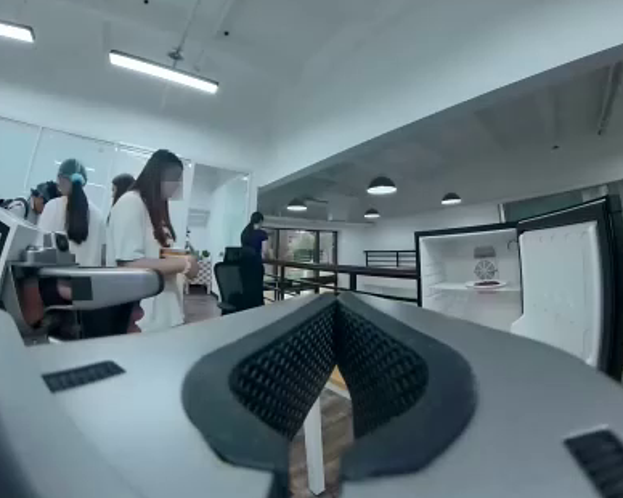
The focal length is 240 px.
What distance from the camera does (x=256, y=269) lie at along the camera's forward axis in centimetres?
242.2

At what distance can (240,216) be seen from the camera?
157.99 inches

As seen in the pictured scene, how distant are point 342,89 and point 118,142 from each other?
10.322 ft

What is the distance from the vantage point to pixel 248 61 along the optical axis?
2.798 meters

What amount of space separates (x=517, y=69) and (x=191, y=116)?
402.0 centimetres

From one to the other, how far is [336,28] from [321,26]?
192 mm

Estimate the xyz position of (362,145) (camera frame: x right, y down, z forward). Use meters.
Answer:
(0.497, -1.013, 2.208)

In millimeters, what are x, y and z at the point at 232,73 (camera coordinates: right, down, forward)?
(-1301, -2569, 2987)

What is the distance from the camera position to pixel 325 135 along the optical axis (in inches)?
103.85

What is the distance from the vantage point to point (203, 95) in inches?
124.21

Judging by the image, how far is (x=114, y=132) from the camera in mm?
2662

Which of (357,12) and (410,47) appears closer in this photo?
(410,47)

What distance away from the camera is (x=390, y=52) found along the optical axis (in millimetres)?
1801

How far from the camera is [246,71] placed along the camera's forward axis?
298.3 centimetres

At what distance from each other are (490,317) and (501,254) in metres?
0.266

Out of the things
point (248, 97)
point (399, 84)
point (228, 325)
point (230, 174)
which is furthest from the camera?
point (230, 174)

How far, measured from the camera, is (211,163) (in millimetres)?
3473

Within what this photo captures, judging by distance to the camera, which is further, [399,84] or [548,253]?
[399,84]

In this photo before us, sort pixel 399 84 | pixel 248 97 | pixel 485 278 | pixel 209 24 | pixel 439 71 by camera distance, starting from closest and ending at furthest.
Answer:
pixel 485 278, pixel 439 71, pixel 399 84, pixel 209 24, pixel 248 97

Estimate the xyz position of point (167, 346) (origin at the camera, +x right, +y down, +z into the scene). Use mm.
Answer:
(-42, 30, 70)

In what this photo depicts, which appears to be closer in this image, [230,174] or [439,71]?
[439,71]

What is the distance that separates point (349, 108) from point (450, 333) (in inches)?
107.32

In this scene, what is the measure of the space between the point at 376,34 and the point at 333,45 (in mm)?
743
